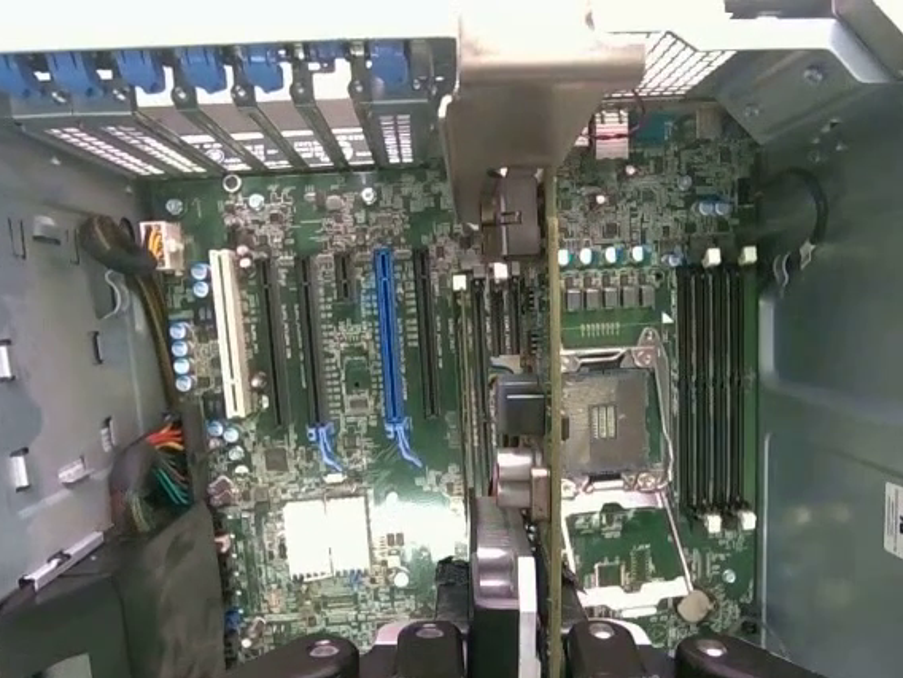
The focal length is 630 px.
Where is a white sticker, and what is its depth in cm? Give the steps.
Location: (899, 522)
Endpoints: (898, 557), (900, 484)
Size in pixels = √((900 - 898)² + (557 - 484)²) = 73 px
Actual size ≈ 3.0 cm
Distance from the camera = focal length × actual size / size in pixels = 630 × 3.0 / 73 = 25.9 cm
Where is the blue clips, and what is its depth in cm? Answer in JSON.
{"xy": [202, 72], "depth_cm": 20.4}
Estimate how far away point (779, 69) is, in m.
0.23
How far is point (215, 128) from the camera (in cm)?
24.6
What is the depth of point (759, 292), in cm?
34.6
